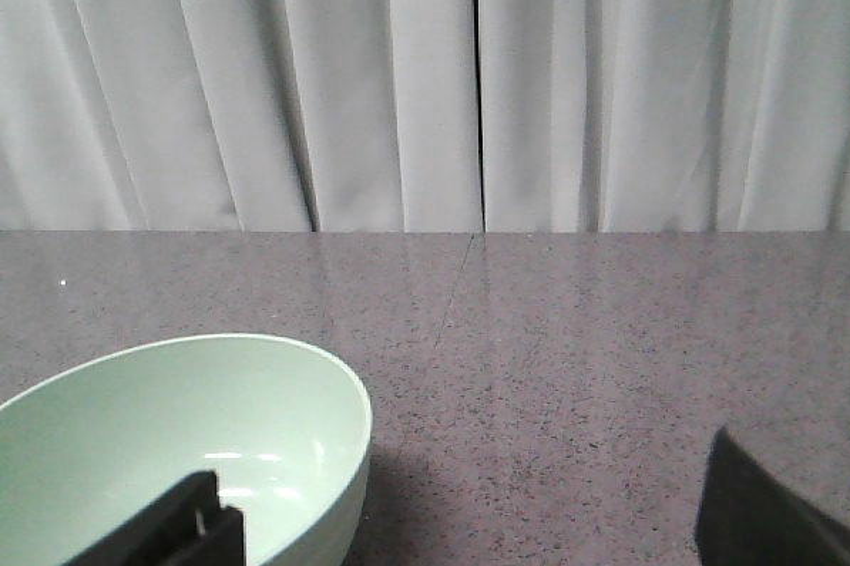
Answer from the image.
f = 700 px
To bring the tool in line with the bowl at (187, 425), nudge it left.
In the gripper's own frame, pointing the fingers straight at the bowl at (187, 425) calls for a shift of 6.2 in to the left and 5.1 in down.
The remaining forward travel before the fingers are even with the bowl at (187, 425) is 10.4 in.
